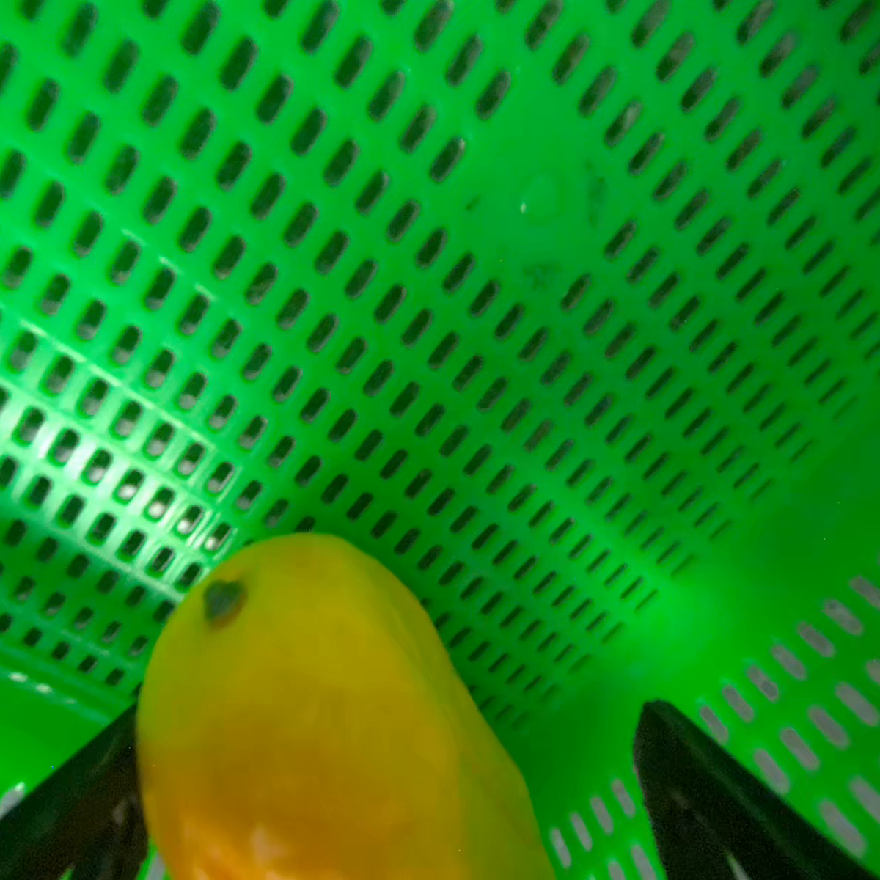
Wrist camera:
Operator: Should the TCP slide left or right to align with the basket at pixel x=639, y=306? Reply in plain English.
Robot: The lateral correction needed for the basket is to the right.
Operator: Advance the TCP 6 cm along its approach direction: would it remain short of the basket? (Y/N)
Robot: N
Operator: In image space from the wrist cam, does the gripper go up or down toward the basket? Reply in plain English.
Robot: In the gripper's camera frame, the direction toward the basket is up.
